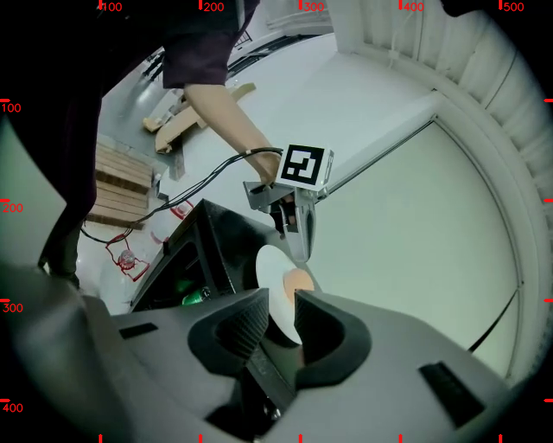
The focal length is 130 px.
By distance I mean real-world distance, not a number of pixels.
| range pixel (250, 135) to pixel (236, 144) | 3.1 cm. |
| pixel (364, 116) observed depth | 55.6 cm. |
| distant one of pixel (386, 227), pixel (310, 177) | Pixel (386, 227). |
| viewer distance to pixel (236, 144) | 22.0 cm. |
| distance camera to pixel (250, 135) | 21.6 cm. |
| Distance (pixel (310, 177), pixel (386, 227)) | 71.0 cm. |
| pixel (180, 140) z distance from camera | 152.1 cm. |
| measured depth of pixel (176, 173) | 129.2 cm. |
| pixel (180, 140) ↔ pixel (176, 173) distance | 75.6 cm. |
